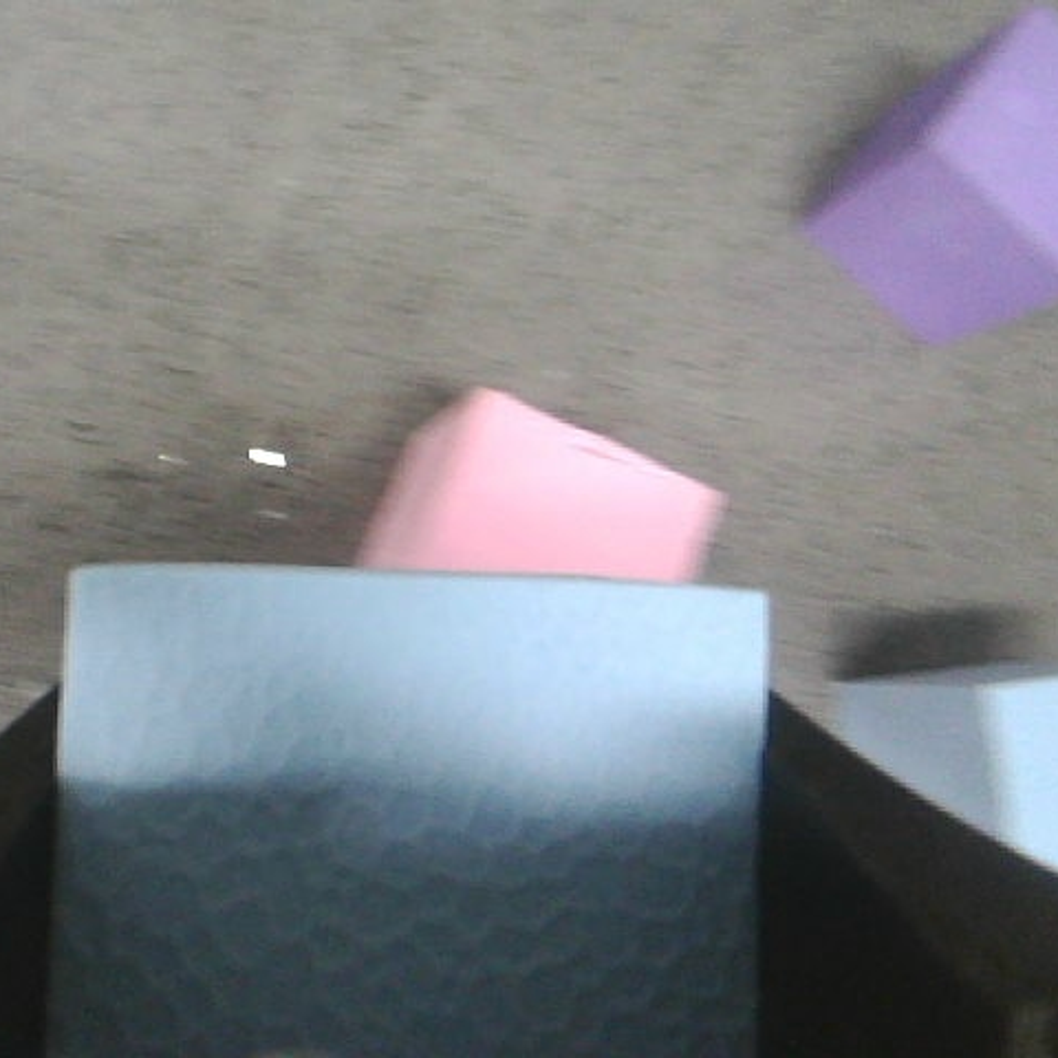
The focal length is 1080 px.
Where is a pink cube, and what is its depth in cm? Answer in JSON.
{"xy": [499, 490], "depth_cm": 24.1}
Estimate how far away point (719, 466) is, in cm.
32.3
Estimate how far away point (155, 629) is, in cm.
9.0
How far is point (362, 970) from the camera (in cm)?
8.7
